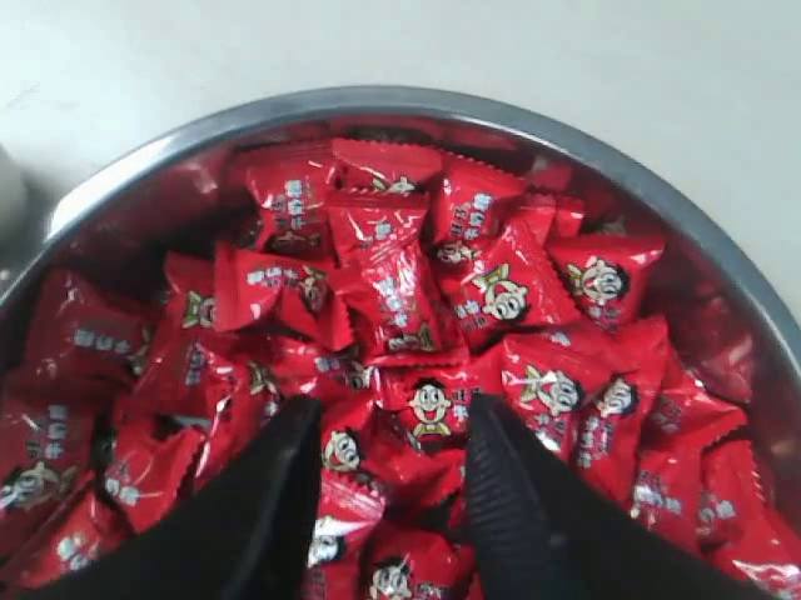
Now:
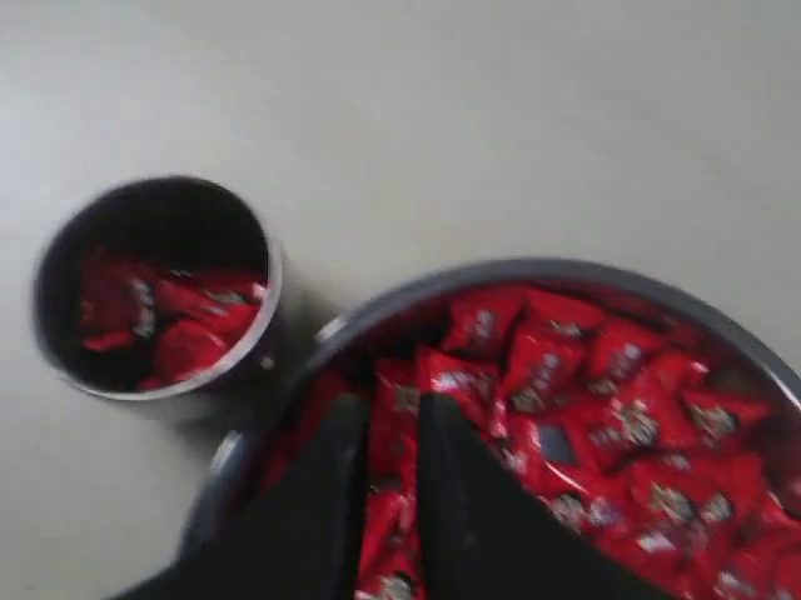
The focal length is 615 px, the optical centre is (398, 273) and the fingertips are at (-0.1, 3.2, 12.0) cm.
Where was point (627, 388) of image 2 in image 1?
[485, 251]
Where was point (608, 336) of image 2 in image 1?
[453, 188]
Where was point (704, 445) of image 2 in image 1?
[587, 315]
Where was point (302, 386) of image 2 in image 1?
[21, 293]
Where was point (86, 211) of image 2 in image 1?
out of view
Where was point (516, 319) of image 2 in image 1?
[331, 186]
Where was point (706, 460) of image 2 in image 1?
[593, 333]
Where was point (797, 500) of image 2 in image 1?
[728, 373]
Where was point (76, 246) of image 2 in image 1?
out of view
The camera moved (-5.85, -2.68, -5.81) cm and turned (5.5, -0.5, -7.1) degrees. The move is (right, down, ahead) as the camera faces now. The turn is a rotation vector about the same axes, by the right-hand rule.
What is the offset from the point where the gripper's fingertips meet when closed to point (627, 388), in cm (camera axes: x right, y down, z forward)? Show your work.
In image 1: (485, 251)
Lens distortion: small
Without the rotation = (485, 251) rotated by (-5.5, 0.5, 7.1) degrees = (489, 321)
Parallax in x = 489 − 627 = -138 px
Pixels from centre = 489 − 398 = 91 px
Depth = (focal length × move right − pixels from centre × move ahead) / parallax = (615 × (-5.85) − 91 × (-5.81)) / (-138) = (-3597.75 − (-528.71)) / (-138) = -3069.04 / (-138) = 22.2 cm
Right of the camera = (x − centre x) × depth / focal length = (627 − 398) × 22.2 / 615 = 8.3 cm
Down from the camera = (y − centre y) × depth / focal length = (388 − 273) × 22.2 / 615 = 4.2 cm
From the fingertips = (right, down, depth) − fingertips = (8.3, 4.2, 22.2) − (-0.1, 3.2, 12.0) = (8.4, 1.0, 10.2) cm
Between the fingers? no
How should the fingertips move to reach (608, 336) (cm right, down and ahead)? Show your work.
In image 1: (453, 188)
Lens distortion: small
Without the rotation = (453, 188) rotated by (-5.5, 0.5, 7.1) degrees = (464, 255)
Parallax in x = 464 − 608 = -144 px
Pixels from centre = 464 − 398 = 66 px
Depth = (focal length × move right − pixels from centre × move ahead) / parallax = (615 × (-5.85) − 66 × (-5.81)) / (-144) = (-3597.75 − (-383.46)) / (-144) = -3214.29 / (-144) = 22.3 cm
Right of the camera = (x − centre x) × depth / focal length = (608 − 398) × 22.3 / 615 = 7.6 cm
Down from the camera = (y − centre y) × depth / focal length = (336 − 273) × 22.3 / 615 = 2.3 cm
From the fingertips = (right, down, depth) − fingertips = (7.6, 2.3, 22.3) − (-0.1, 3.2, 12.0) = (7.7, -0.9, 10.3) cm
Between the fingers? no
